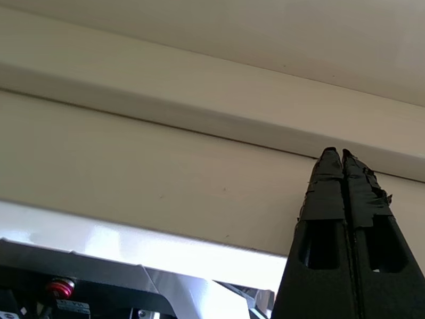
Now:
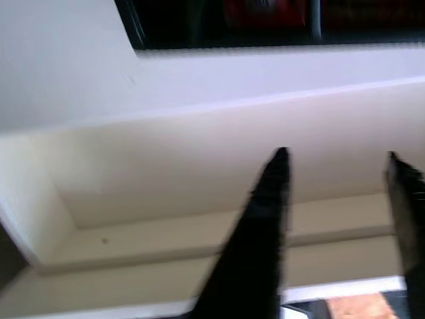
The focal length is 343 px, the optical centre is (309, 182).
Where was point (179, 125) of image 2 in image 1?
out of view
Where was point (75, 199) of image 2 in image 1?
out of view
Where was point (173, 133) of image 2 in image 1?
out of view
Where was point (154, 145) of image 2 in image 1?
out of view
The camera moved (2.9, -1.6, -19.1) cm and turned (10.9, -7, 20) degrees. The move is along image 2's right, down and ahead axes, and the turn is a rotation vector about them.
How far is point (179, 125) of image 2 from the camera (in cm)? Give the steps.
In image 1: out of view, so can't triangulate
Depth: about 34.4 cm
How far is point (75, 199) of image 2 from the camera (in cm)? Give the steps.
In image 1: out of view, so can't triangulate
Depth: about 38.9 cm
